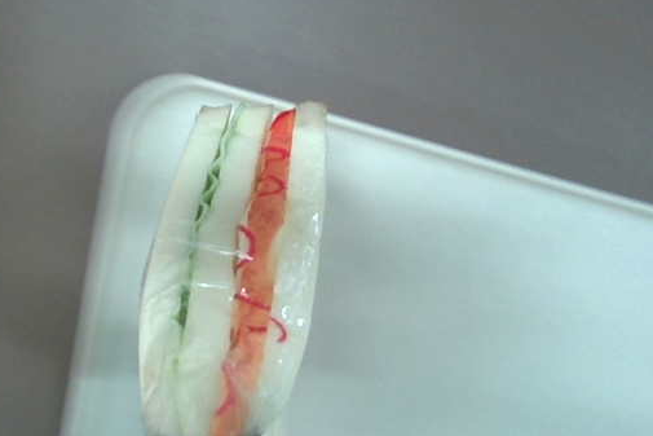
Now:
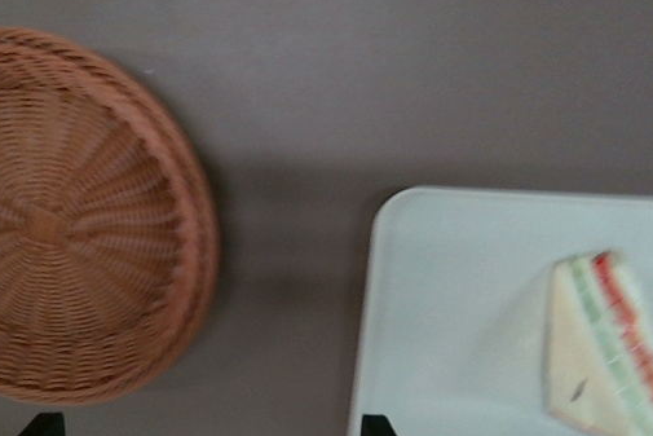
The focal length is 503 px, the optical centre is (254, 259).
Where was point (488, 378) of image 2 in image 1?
[285, 419]
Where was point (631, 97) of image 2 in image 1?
[555, 12]
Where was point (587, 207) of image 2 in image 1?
[464, 180]
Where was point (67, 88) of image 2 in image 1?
out of view
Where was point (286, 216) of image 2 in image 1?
out of view
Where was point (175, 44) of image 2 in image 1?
out of view
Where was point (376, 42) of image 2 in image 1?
out of view
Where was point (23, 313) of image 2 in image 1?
out of view
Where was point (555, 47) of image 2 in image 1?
out of view
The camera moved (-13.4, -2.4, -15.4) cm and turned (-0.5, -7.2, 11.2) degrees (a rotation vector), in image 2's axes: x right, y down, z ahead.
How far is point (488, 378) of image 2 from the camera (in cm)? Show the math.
In image 1: (285, 419)
Lens distortion: small
Corrected for the turn = (285, 419) rotated by (0.5, 7.2, -11.2) degrees = (380, 402)
Parallax in x = 380 - 488 = -108 px
Pixels from centre = 380 - 254 = 126 px
Depth = (focal length * move right - pixels from centre * move ahead) / parallax = (503 * (-13.4) - 126 * (-15.4)) / (-108) = (-6740.2 - (-1940.4)) / (-108) = -4799.8 / (-108) = 44.4 cm
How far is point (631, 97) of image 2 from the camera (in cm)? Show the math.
In image 1: (555, 12)
Lens distortion: small
Corrected for the turn = (555, 12) rotated by (0.5, 7.2, -11.2) degrees = (588, -79)
Parallax in y = -79 - 97 = -176 px
Pixels from centre = -79 - 259 = -338 px
Depth = (focal length * move down - pixels from centre * move ahead) / parallax = (503 * (-2.4) - (-338) * (-15.4)) / (-176) = (-1207.2 - 5205.2) / (-176) = -6412.4 / (-176) = 36.4 cm
